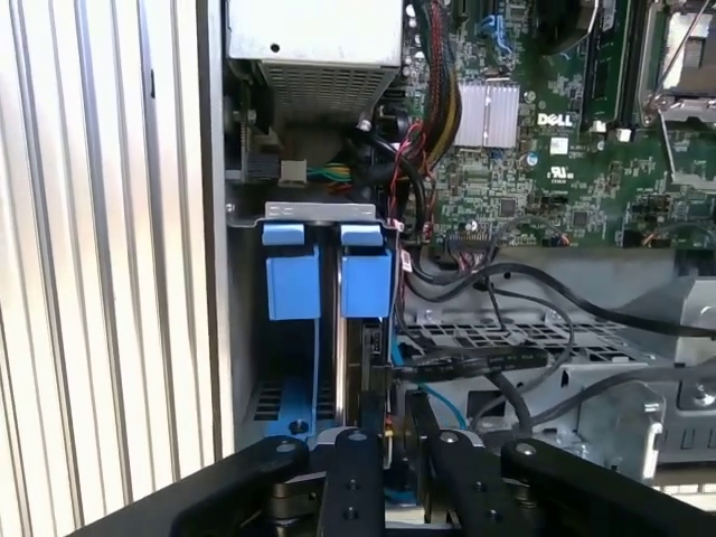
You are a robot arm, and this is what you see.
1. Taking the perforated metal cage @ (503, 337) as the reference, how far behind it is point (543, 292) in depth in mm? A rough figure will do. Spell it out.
forty-seven millimetres
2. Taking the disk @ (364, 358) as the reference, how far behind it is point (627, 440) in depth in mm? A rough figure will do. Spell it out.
thirty-one millimetres
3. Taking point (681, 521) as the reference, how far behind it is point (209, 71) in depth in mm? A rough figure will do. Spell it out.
seventy-nine millimetres
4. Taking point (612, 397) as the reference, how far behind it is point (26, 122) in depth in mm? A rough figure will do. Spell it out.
fifty-one millimetres
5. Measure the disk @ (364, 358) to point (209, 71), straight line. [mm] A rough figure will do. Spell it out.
one hundred twenty-eight millimetres
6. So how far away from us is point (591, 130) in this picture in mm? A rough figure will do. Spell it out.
three hundred eleven millimetres
